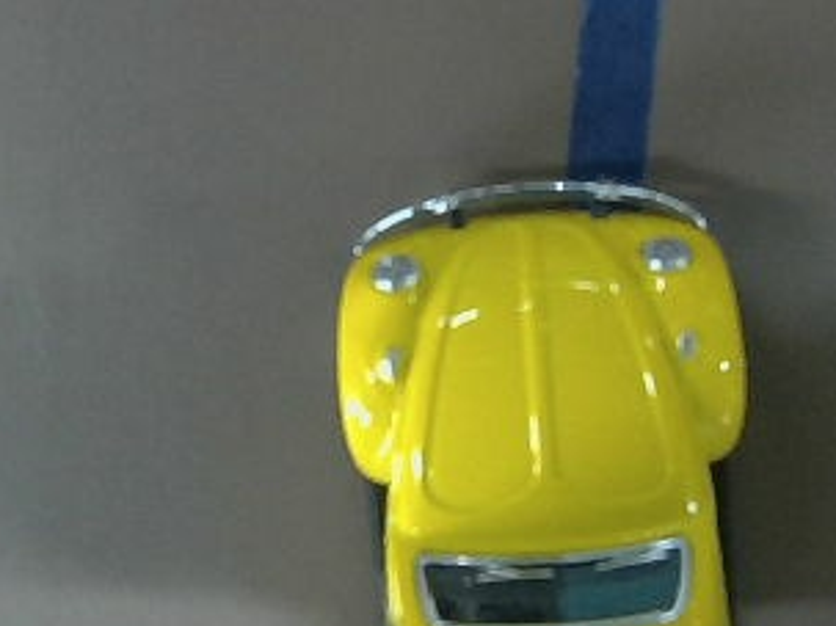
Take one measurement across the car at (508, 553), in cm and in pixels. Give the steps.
Actual size ≈ 3.8 cm
Edge pixels: (384, 555), (721, 550)
Size in the image = √((721 - 384)² + (555 - 550)²) = 337 px
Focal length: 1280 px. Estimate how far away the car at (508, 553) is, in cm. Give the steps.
Depth = focal length × actual size / size in the image = 1280 × 3.8 / 337 = 14.4 cm
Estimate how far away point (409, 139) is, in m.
0.162
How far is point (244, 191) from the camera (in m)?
0.164
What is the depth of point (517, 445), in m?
0.141
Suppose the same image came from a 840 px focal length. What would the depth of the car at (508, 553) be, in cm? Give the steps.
Depth = focal length × actual size / size in the image = 840 × 3.8 / 337 = 9.5 cm
